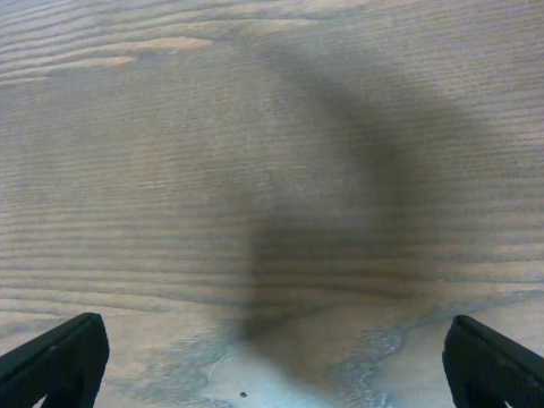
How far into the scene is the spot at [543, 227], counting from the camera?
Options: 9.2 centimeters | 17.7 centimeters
17.7 centimeters
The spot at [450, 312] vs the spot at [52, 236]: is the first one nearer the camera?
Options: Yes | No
Yes
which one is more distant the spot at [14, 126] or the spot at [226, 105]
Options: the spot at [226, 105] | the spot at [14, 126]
the spot at [14, 126]
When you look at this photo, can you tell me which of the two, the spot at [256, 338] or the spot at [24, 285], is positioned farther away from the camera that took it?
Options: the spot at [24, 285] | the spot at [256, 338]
the spot at [24, 285]
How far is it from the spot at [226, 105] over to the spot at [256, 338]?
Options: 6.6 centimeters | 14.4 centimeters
14.4 centimeters
